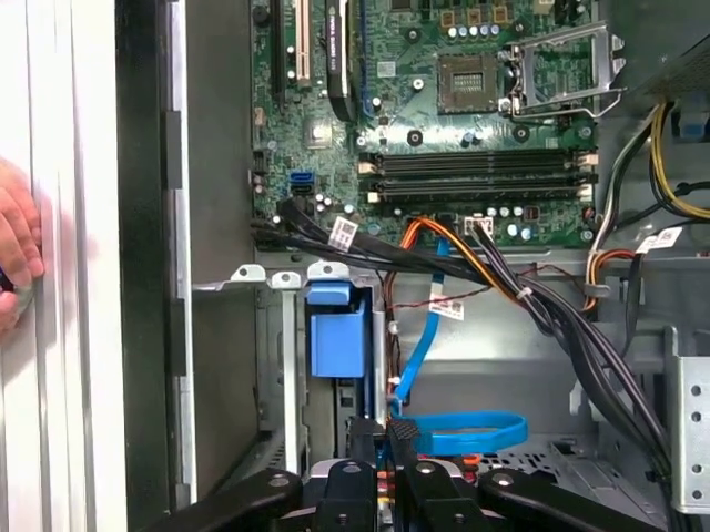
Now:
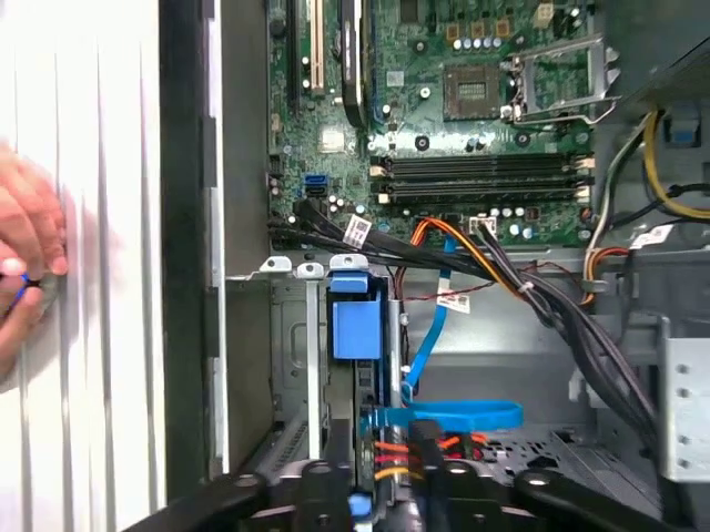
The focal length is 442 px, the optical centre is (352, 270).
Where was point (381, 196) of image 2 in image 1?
[370, 195]
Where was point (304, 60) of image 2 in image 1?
[289, 49]
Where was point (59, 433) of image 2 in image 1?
[36, 443]
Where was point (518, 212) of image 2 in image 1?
[516, 211]
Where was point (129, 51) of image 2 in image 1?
[106, 40]
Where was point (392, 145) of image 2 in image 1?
[383, 140]
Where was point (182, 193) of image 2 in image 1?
[143, 195]
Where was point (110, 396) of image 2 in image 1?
[89, 405]
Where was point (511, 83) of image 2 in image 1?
[510, 74]
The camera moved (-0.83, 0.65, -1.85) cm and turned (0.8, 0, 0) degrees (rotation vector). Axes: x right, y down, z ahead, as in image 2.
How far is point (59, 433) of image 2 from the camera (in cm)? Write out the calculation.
Match in image 1: (36, 443)
Lens distortion: small
Corrected for the turn = (36, 443) rotated by (-0.8, 0, 0) degrees = (34, 450)
Disparity in x = 34 − 59 = -25 px
Pixels from centre = 34 − 352 = -318 px
Depth = (focal length × move right − pixels from centre × move ahead) ÷ disparity = (442 × (-0.83) − (-318) × (-1.85)) ÷ (-25) = (-366.86 − 588.3) ÷ (-25) = -955.16 ÷ (-25) = 38.2 cm
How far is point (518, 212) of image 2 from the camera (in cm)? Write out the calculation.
Match in image 1: (516, 211)
Lens distortion: small
Corrected for the turn = (516, 211) rotated by (-0.8, 0, 0) degrees = (516, 217)
Disparity in y = 217 − 212 = 5 px, too small to triangulate
Depth by eye ≈ 31.9 cm
